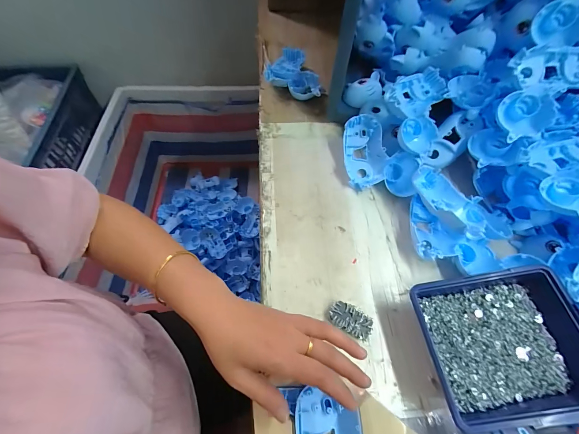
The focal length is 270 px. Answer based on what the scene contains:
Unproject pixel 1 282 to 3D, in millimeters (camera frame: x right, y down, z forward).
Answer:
(-179, 41, 169)

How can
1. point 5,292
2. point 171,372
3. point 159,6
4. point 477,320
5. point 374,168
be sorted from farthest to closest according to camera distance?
1. point 159,6
2. point 374,168
3. point 171,372
4. point 477,320
5. point 5,292

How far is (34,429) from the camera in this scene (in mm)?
148

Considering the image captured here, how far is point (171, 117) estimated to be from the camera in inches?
44.37

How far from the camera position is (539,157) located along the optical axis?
402mm

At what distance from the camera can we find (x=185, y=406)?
0.346m

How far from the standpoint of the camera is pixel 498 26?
443 millimetres

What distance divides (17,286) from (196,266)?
0.140 m

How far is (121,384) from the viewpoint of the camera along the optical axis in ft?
0.686

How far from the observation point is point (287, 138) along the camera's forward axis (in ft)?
1.682

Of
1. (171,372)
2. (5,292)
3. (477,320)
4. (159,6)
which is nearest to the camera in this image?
(5,292)

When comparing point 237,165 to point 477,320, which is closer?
point 477,320

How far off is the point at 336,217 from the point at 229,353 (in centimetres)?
25.7

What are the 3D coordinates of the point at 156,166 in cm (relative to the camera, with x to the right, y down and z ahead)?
(-66.2, -25.3, 134.8)

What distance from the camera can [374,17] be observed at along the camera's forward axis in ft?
1.510

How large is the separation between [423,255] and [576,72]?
0.340 m

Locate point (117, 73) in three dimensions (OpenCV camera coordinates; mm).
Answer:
(-673, -561, 1065)

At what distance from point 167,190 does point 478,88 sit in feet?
4.289

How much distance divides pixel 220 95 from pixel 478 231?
3.220ft

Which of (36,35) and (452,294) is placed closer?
(452,294)

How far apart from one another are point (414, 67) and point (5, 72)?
1.535 m

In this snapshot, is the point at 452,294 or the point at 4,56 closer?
the point at 452,294

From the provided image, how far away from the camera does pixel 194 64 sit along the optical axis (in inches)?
35.63
